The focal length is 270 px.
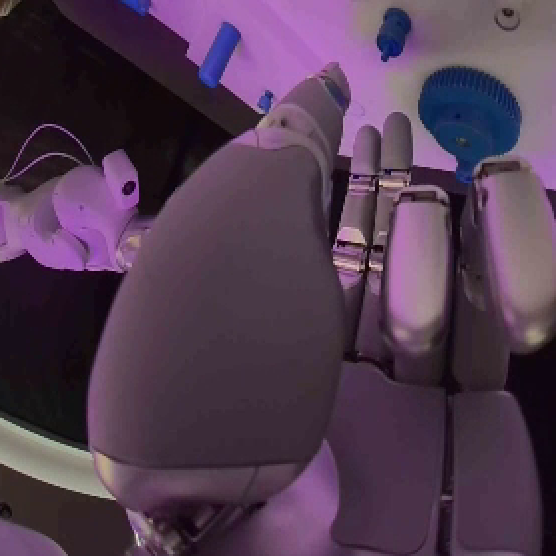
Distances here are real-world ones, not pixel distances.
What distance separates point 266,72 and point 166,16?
126mm

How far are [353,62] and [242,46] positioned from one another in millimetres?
91

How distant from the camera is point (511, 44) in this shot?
67 mm

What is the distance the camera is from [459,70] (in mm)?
96

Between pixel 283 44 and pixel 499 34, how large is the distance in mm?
130

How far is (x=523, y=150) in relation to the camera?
0.379 feet

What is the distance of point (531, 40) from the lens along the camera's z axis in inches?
2.29

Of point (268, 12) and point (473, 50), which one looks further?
point (268, 12)

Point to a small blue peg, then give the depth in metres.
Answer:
(393, 28), 0.089 metres

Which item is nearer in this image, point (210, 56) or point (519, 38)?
point (519, 38)

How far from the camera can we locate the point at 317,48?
14.8 centimetres

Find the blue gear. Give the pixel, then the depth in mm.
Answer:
(467, 110), 103 mm

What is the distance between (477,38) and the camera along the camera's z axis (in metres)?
0.08

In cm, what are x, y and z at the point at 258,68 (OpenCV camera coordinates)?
(-1.9, -13.7, 19.5)

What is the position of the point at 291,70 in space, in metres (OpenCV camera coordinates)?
(0.009, -0.121, 0.173)

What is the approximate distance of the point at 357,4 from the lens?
0.324 ft

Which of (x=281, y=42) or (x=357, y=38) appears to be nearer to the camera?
(x=357, y=38)

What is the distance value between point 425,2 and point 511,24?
0.136 feet

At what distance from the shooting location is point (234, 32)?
5.93 inches
